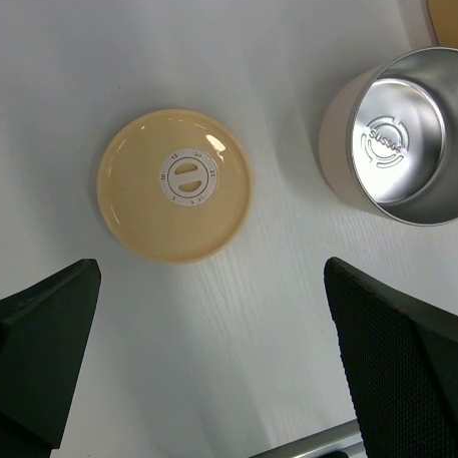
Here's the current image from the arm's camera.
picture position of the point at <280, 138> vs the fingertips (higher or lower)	higher
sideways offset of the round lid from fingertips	25 millimetres to the left
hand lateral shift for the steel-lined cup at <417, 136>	167 millimetres to the right
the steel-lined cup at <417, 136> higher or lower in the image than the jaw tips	higher
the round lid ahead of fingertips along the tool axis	128 millimetres
